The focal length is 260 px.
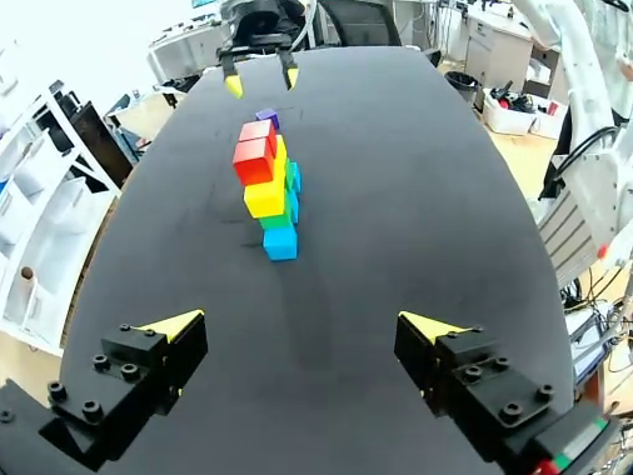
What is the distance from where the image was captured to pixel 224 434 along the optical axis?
0.191 meters

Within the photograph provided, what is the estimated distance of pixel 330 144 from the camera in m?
0.391

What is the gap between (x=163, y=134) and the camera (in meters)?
0.490

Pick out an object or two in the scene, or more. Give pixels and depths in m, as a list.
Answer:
- red cubes (254, 154): 0.213 m

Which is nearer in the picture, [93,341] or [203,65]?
[93,341]

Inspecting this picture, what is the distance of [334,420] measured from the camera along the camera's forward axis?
0.196m

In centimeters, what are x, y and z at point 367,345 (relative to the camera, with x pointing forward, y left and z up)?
(23.2, -4.9, -10.3)

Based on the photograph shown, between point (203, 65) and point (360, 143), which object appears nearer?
point (360, 143)

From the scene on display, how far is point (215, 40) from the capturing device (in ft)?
7.863

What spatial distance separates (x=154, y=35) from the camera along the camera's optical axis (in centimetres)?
186.1

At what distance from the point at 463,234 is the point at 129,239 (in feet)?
1.534

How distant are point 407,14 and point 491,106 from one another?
1383mm

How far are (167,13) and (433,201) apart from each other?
3.512 meters

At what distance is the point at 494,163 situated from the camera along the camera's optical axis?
337 millimetres

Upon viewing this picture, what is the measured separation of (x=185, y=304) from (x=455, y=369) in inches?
11.17

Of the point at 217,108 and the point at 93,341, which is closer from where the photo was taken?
the point at 93,341

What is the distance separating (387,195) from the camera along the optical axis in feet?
1.067

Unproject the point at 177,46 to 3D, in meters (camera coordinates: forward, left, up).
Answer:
(2.257, 1.685, 2.324)
